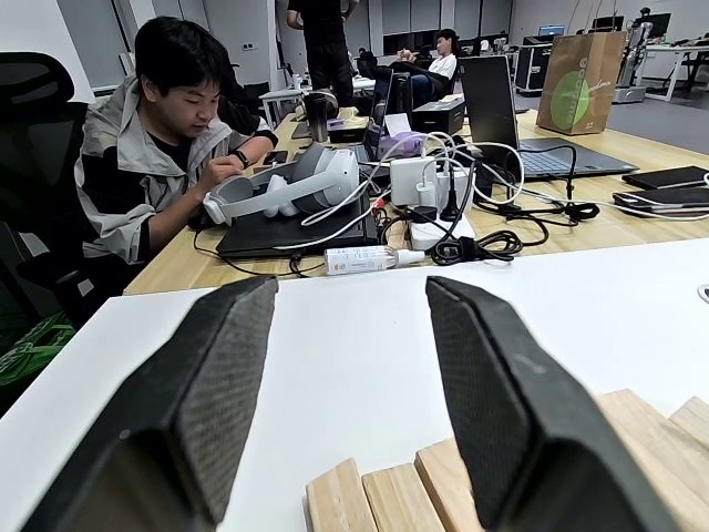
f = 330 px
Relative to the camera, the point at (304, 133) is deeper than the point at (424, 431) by 1275 mm.
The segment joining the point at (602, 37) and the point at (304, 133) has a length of 1105 mm.
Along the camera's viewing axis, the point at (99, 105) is 820 mm out.
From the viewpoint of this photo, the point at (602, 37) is 934 mm away.
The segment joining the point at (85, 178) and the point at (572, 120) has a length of 1377 mm.
